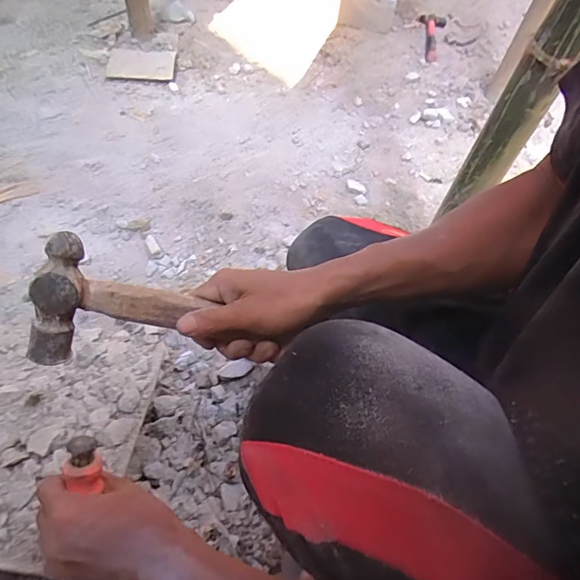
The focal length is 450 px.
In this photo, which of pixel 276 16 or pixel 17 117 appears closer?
pixel 17 117

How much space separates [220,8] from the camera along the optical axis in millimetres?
1397

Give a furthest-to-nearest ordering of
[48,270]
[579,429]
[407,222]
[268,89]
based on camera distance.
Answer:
[268,89] → [407,222] → [48,270] → [579,429]

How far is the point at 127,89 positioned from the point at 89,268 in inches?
22.73

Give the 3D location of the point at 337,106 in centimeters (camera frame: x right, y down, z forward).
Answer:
(12.7, -48.6, 120.1)

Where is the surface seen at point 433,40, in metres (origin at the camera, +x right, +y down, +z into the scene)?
(0.457, -0.794, 1.444)

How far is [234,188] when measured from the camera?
972mm

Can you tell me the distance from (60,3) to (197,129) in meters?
0.82

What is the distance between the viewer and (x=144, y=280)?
82.6 cm

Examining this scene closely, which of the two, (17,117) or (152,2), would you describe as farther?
(152,2)

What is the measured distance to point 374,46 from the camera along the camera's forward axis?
137.5 centimetres

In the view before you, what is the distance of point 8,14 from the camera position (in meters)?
1.26

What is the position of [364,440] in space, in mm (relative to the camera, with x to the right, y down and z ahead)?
(33, 67, 203)

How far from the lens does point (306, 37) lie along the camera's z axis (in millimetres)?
1314

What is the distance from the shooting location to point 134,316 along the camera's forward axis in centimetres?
37.3

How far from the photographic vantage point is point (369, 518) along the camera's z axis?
0.672 ft

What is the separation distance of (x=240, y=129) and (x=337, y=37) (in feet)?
1.72

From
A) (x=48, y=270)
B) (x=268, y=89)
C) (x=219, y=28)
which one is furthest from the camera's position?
(x=219, y=28)

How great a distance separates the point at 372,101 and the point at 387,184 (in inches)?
12.94

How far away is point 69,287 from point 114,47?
1157 millimetres

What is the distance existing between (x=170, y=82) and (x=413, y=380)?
1.15 meters

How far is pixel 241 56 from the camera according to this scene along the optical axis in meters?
1.24

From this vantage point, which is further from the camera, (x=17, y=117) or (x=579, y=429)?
(x=17, y=117)
